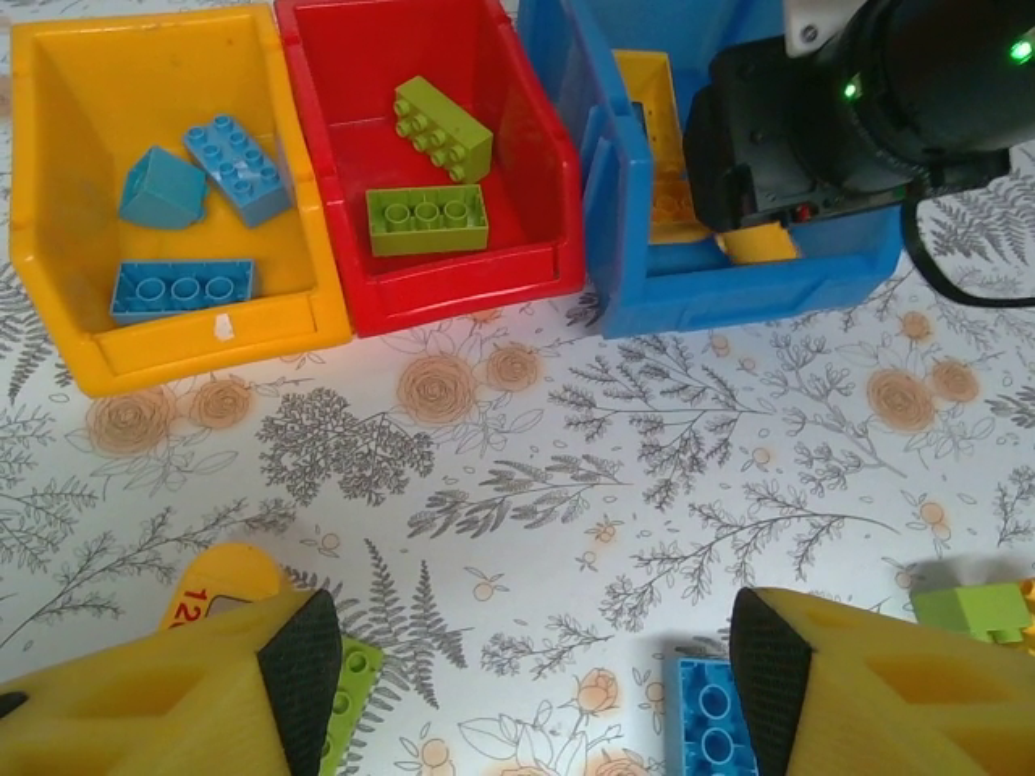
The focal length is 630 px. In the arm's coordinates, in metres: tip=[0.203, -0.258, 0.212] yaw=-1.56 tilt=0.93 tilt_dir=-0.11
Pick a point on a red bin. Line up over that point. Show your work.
Red bin: pixel (340, 97)
Going straight down, the gripper lands at: (463, 678)
Error right in the image ≈ -0.086 m
Error up in the image ≈ 0.315 m
Image right, in the arm's axes = (cos(yaw), sin(yaw)) = (cos(-1.56), sin(-1.56)) = (0.011, -1.000)
Image up, in the arm's axes = (-sin(yaw), cos(yaw)) = (1.000, 0.011)
Move = error right · image right + error up · image up = -0.086 · (0.011, -1.000) + 0.315 · (1.000, 0.011) = (0.314, 0.089) m
Target = tip + move = (0.203, -0.258) + (0.314, 0.089) = (0.517, -0.169) m
Distance to move = √(0.314² + 0.089²) = 0.326 m
Lined up to begin with (within 0.02 m)? 0.326 ≥ 0.02, so no
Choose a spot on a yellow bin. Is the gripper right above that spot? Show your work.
Yellow bin: pixel (97, 113)
Going straight down, the gripper lands at: (463, 678)
Error right in the image ≈ -0.204 m
Error up in the image ≈ 0.270 m
Image right, in the arm's axes = (cos(yaw), sin(yaw)) = (cos(-1.56), sin(-1.56)) = (0.011, -1.000)
Image up, in the arm's axes = (-sin(yaw), cos(yaw)) = (1.000, 0.011)
Move = error right · image right + error up · image up = -0.204 · (0.011, -1.000) + 0.270 · (1.000, 0.011) = (0.268, 0.207) m
Target = tip + move = (0.203, -0.258) + (0.268, 0.207) = (0.471, -0.051) m
Distance to move = √(0.268² + 0.207²) = 0.339 m
Lined up (within 0.02 m)? 0.339 ≥ 0.02, so no
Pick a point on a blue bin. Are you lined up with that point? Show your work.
Blue bin: pixel (762, 288)
Going straight down, the gripper lands at: (463, 678)
Error right in the image ≈ 0.140 m
Error up in the image ≈ 0.173 m
Image right, in the arm's axes = (cos(yaw), sin(yaw)) = (cos(-1.56), sin(-1.56)) = (0.011, -1.000)
Image up, in the arm's axes = (-sin(yaw), cos(yaw)) = (1.000, 0.011)
Move = error right · image right + error up · image up = 0.140 · (0.011, -1.000) + 0.173 · (1.000, 0.011) = (0.175, -0.138) m
Target = tip + move = (0.203, -0.258) + (0.175, -0.138) = (0.378, -0.396) m
Distance to move = √(0.175² + (-0.138)²) = 0.223 m
Lined up (within 0.02 m)? 0.223 ≥ 0.02, so no
